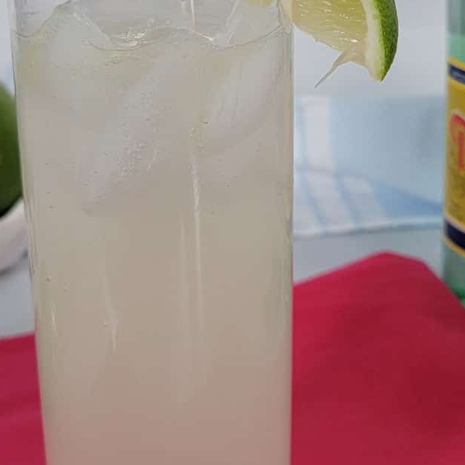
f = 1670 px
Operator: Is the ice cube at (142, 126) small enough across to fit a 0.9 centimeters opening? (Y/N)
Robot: N
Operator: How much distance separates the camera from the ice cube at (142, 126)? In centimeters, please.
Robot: 36.2
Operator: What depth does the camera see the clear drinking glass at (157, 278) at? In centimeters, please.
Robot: 37.2
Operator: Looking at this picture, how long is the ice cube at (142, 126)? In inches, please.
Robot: 1.7
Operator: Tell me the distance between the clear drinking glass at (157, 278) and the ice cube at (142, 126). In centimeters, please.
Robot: 3.4
